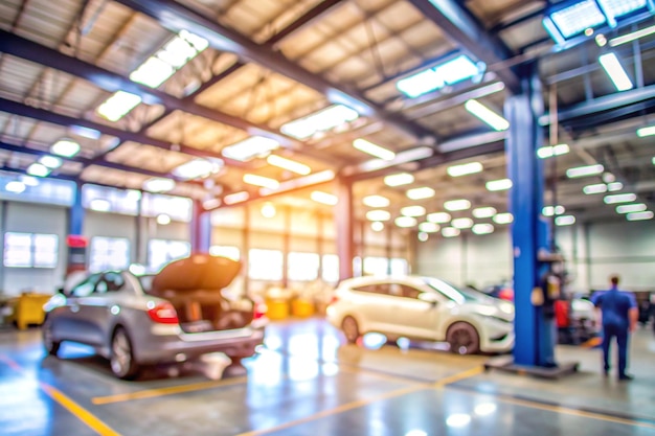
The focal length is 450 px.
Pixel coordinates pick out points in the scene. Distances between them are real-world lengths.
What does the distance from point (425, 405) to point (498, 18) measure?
4966 mm

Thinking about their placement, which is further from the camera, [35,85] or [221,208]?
[221,208]

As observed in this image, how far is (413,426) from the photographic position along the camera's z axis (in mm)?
3963

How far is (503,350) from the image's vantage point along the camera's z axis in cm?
770

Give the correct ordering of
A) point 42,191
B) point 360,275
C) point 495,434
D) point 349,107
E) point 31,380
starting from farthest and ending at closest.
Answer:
1. point 360,275
2. point 42,191
3. point 349,107
4. point 31,380
5. point 495,434

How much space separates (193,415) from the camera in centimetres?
422

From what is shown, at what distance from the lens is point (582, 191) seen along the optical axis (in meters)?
15.8

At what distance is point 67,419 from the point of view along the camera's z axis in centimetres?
402

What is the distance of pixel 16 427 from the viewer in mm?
3816

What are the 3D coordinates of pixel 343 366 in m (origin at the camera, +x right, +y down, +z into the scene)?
(0.24, 2.23, 6.70)

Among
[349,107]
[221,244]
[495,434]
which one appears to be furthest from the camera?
[221,244]

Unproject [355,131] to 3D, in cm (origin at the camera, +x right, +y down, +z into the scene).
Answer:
(56, -174, 891)

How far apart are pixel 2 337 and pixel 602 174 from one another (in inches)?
626

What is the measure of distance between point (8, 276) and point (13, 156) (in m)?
3.56

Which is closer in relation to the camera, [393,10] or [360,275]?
[393,10]

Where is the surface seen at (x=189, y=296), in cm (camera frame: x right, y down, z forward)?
(-177, 101, 572)

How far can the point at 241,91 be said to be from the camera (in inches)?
327

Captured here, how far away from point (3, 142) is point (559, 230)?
2380 cm

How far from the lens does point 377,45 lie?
6.70m

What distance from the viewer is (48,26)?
20.7 ft

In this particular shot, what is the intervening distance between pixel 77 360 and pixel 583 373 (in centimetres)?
748

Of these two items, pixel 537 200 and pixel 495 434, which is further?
pixel 537 200

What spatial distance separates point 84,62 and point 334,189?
6816 mm
